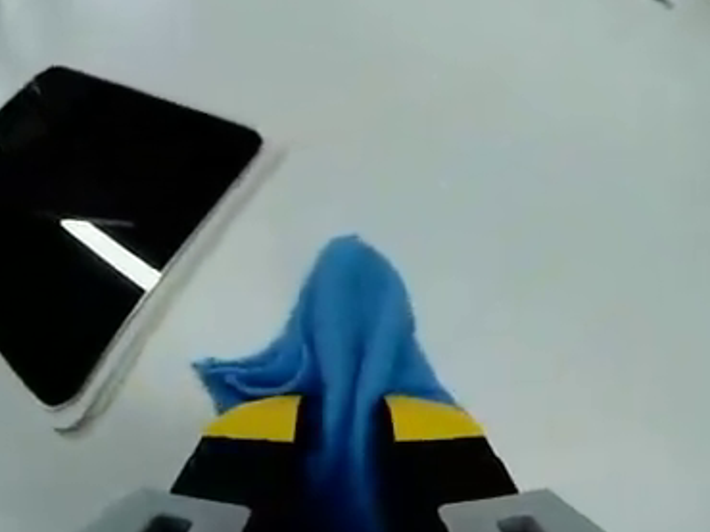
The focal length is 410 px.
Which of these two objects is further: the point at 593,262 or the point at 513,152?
the point at 513,152

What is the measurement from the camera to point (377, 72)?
0.697ft

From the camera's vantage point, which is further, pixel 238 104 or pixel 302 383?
pixel 238 104

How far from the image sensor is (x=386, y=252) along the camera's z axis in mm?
154

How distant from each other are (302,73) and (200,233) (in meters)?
0.117

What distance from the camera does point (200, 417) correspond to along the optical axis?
0.121m

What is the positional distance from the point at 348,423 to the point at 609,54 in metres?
0.336

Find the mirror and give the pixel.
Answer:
(81,219)

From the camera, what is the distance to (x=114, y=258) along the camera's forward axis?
0.142 metres

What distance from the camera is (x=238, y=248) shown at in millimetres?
152

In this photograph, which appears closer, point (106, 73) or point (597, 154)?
point (597, 154)

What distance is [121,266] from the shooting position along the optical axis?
0.462ft

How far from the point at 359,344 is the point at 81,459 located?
10.7 centimetres

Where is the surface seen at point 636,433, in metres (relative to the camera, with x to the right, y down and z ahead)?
(0.109, 0.068, 0.120)

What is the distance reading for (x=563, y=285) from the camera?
0.150 m

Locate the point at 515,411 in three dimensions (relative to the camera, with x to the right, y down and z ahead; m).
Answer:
(0.055, 0.051, 0.126)

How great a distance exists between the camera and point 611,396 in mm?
128

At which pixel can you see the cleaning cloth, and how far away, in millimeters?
(338, 356), 112 millimeters

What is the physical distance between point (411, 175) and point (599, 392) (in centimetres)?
12.1
